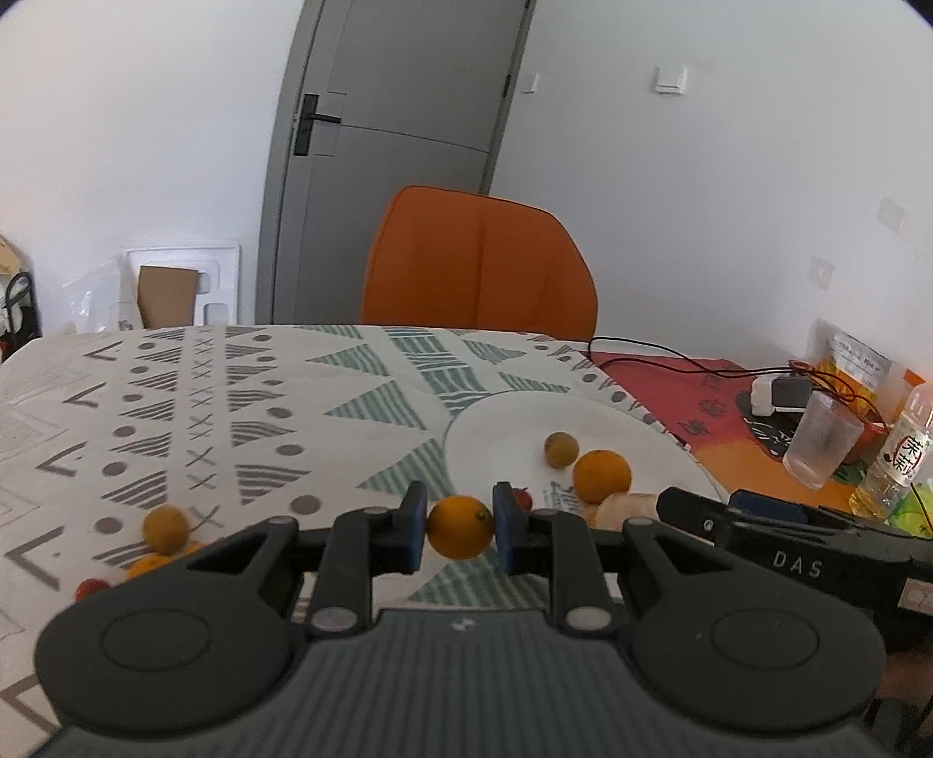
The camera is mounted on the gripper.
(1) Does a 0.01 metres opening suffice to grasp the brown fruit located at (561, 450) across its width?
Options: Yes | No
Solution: No
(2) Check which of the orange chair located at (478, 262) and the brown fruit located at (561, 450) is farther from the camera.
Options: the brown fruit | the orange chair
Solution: the orange chair
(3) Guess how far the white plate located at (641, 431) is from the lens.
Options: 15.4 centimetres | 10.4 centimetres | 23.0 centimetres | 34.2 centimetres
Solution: 34.2 centimetres
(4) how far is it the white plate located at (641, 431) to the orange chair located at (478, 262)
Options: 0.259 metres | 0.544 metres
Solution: 0.544 metres
